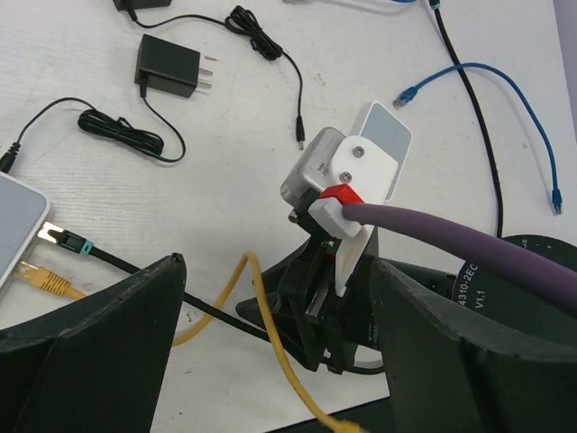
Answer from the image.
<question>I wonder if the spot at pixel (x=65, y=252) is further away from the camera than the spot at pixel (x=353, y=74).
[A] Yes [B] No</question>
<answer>B</answer>
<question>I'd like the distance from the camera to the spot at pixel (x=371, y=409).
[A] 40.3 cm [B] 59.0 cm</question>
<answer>A</answer>
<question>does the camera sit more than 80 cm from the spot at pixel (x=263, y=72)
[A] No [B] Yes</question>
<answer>A</answer>
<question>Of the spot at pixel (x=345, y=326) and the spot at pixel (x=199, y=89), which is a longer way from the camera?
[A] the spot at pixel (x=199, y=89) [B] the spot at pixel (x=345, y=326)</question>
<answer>A</answer>
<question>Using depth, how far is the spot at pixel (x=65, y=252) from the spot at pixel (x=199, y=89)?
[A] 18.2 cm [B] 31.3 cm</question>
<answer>A</answer>
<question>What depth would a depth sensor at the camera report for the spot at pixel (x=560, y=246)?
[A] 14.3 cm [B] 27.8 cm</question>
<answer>A</answer>
